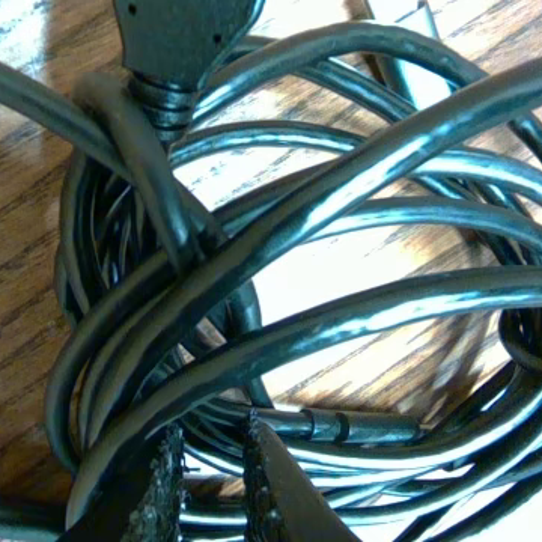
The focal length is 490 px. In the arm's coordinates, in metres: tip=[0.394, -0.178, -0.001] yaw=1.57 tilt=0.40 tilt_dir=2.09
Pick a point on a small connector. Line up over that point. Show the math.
Small connector: pixel (6, 518)
Going straight down, the gripper lands at: (211, 445)
Gap right in the image ≈ -0.038 m
Gap up in the image ≈ -0.010 m
Image right, in the arm's axes = (cos(yaw), sin(yaw)) = (cos(1.57), sin(1.57)) = (0.001, 1.000)
Image up, in the arm's axes = (-sin(yaw), cos(yaw)) = (-1.000, 0.001)
Move = gap right × image right + gap up × image up = -0.038 × (0.001, 1.000) + (-0.010) × (-1.000, 0.001) = (0.010, -0.038) m
New position = tip + move = (0.394, -0.178) + (0.010, -0.038) = (0.404, -0.216) m
Length of the move = √(0.010² + (-0.038)²) = 0.039 m
Lined up before the move (within 0.02 m)? 0.039 ≥ 0.02, so no
